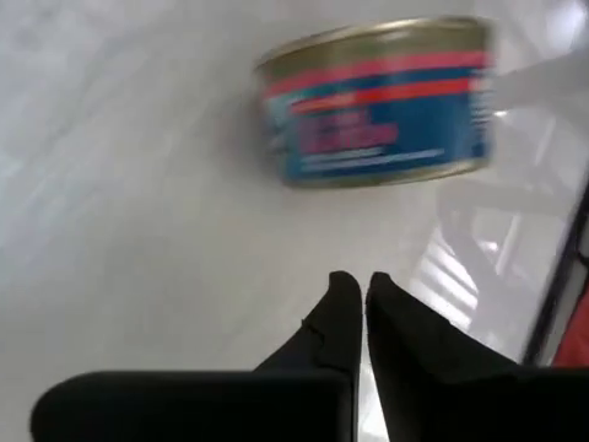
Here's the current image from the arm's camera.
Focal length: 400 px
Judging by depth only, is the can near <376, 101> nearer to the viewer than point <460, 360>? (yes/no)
No.
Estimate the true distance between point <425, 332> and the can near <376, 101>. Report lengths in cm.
7.4
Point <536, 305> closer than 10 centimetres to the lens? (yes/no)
No.
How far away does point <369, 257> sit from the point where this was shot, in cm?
20.0
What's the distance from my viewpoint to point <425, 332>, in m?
0.069
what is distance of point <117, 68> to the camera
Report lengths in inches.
5.6
